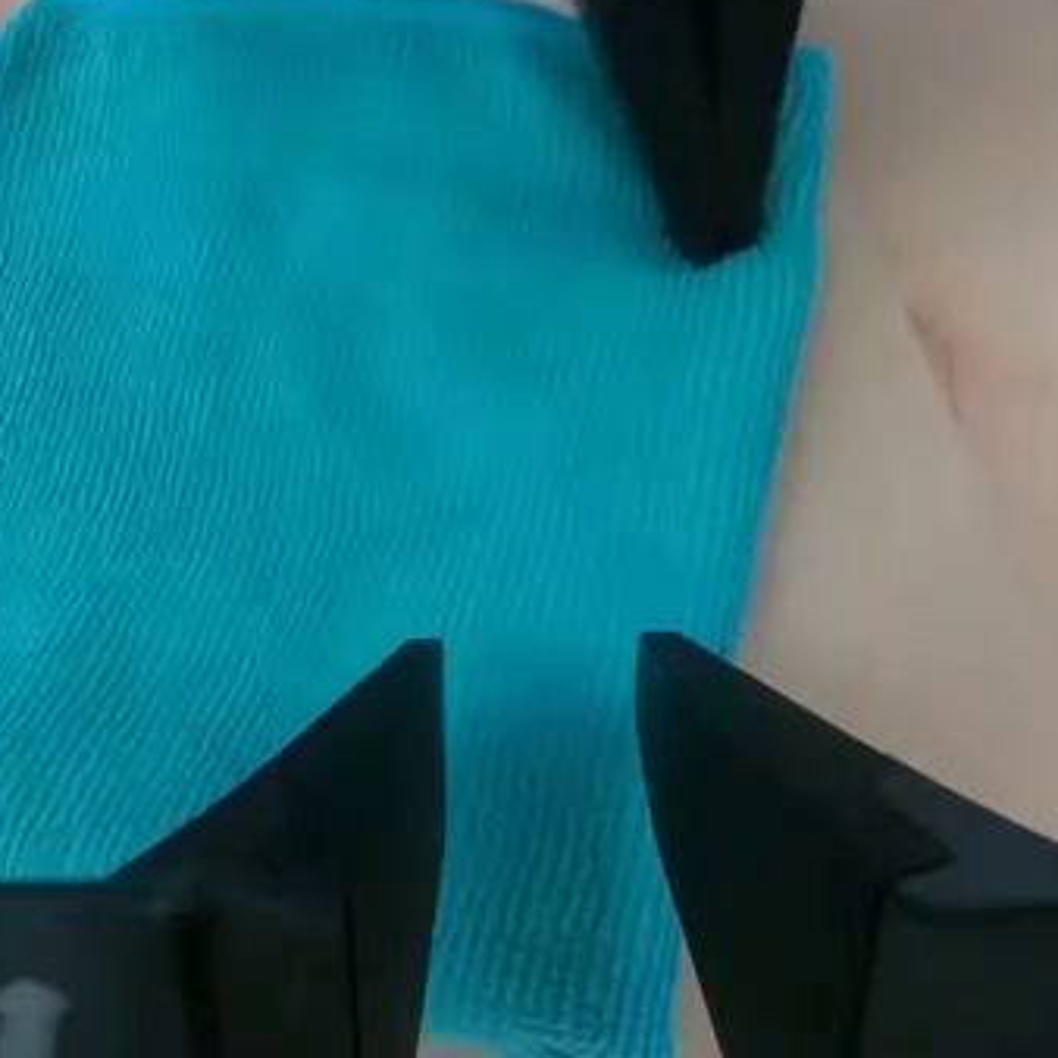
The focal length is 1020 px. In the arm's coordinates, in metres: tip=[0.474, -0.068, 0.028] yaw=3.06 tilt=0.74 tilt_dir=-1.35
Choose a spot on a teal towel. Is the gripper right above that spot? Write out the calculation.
Teal towel: pixel (302, 395)
Spot straight below the gripper: (568, 711)
Gap right in the picture ~ -0.037 m
Gap up in the picture ~ 0.047 m
Picture right, in the arm's axes = (cos(yaw), sin(yaw)) = (cos(3.06), sin(3.06)) = (-0.997, 0.082)
Picture up, in the arm's axes = (-sin(yaw), cos(yaw)) = (-0.082, -0.997)
Move = gap right * picture right + gap up * picture up = -0.037 * (-0.997, 0.082) + 0.047 * (-0.082, -0.997) = (0.033, -0.050) m
Goal = tip + move = (0.474, -0.068) + (0.033, -0.050) = (0.507, -0.118) m
Distance to move = sqrt(0.033**2 + (-0.050)**2) = 0.060 m
Lined up (within 0.02 m)? 0.060 >= 0.02, so no
